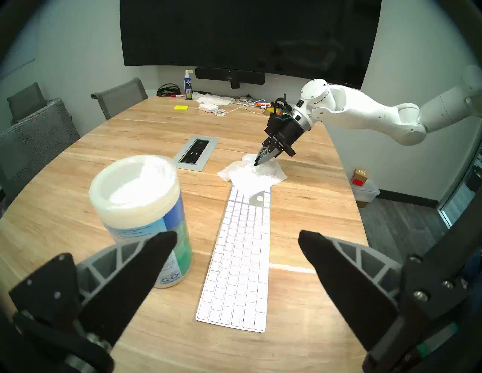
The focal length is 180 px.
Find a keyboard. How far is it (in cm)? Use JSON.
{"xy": [233, 301], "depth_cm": 29.7}
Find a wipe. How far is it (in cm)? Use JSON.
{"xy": [251, 179], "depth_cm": 56.0}
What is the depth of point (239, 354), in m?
0.240
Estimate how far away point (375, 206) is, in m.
1.668
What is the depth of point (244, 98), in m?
1.276
